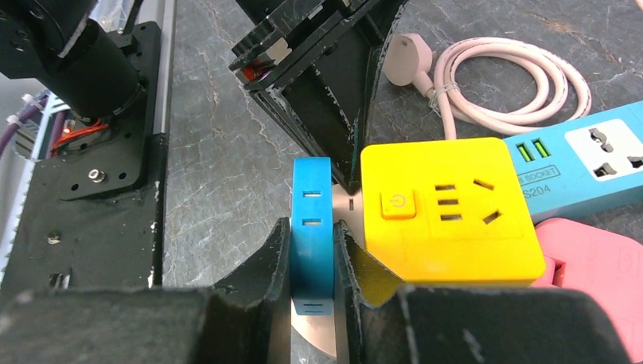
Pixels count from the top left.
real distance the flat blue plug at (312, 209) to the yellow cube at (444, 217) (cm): 5
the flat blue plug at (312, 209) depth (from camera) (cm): 13
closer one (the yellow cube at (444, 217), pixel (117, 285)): yellow cube at (444, 217)
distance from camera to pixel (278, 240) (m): 0.12
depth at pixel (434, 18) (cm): 31
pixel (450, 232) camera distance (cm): 12
